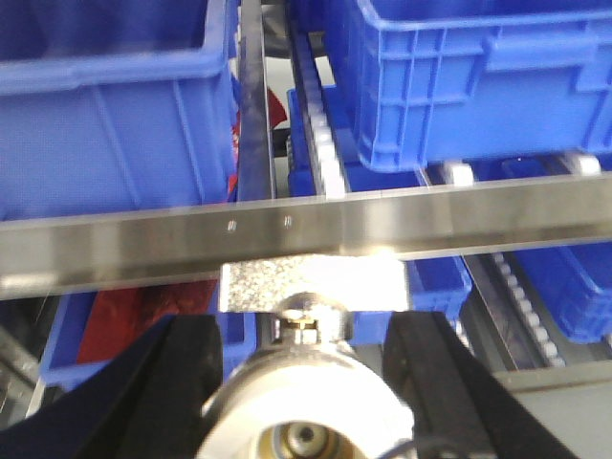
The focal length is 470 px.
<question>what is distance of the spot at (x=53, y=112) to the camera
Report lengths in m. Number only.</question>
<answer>0.405</answer>
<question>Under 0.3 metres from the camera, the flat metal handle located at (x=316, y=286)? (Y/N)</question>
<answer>Y</answer>
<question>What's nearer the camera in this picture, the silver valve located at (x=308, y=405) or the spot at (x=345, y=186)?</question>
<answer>silver valve located at (x=308, y=405)</answer>
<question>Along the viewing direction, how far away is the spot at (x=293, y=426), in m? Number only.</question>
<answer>0.108</answer>
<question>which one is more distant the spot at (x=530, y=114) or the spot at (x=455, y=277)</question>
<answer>spot at (x=455, y=277)</answer>
